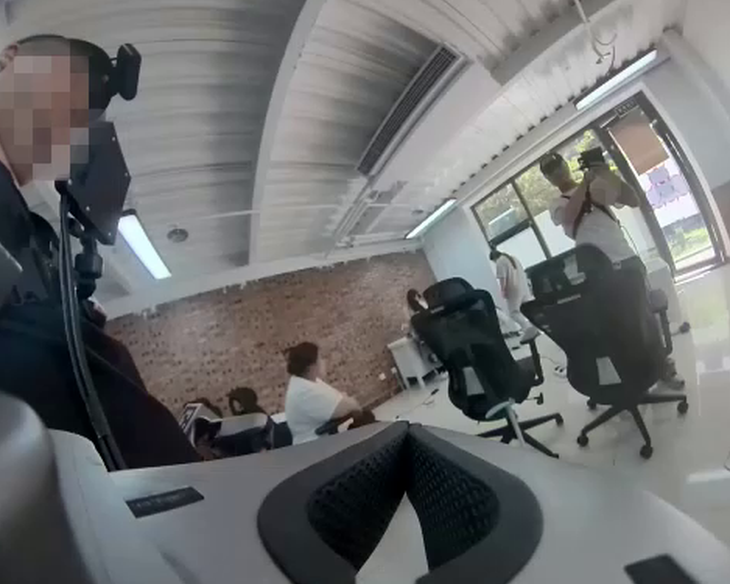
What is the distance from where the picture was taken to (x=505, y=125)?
3.354 meters

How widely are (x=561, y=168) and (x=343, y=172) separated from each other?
298.5 cm

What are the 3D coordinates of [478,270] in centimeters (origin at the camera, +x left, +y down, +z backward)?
(-305.5, -61.5, -585.0)

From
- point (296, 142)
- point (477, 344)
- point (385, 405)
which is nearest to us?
point (477, 344)

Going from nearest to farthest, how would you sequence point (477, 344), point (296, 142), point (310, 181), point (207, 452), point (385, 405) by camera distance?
point (207, 452)
point (477, 344)
point (296, 142)
point (310, 181)
point (385, 405)

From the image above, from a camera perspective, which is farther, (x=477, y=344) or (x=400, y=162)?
(x=400, y=162)

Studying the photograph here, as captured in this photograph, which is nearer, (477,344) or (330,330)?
(477,344)

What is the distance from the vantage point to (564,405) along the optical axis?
1.711 metres

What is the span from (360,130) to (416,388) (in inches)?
204.69

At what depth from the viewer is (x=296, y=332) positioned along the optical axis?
489.7cm

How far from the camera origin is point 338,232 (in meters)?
5.006

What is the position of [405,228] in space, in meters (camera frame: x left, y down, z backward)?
(-1.116, -1.820, -6.445)

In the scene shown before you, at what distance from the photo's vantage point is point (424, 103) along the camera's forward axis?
7.069ft

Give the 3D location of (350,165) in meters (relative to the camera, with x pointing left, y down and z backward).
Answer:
(0.253, -1.959, -3.437)

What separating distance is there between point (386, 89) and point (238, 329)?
15.120ft

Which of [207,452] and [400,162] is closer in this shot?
[207,452]

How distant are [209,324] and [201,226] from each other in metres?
1.867

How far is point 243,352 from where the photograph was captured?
4311 mm

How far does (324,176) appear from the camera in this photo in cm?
348.1

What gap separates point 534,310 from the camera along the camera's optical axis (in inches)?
46.01

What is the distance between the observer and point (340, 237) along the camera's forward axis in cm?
511.8

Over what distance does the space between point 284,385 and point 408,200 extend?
4.874m

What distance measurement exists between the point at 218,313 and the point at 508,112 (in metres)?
6.470
